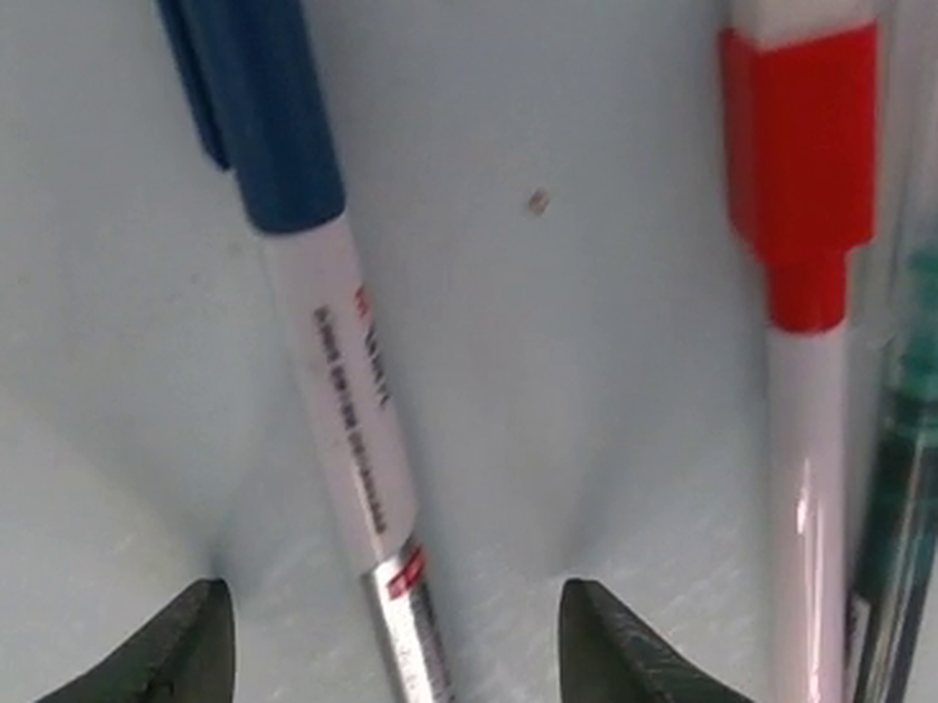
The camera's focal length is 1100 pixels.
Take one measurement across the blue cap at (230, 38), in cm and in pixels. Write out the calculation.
True size ≈ 1.4 cm
Edges: (172, 51), (302, 22)
Size in the image = √((302 − 172)² + (51 − 22)²) = 133 px
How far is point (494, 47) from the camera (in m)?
0.116
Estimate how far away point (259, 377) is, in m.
0.135
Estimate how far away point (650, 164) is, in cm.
12.4
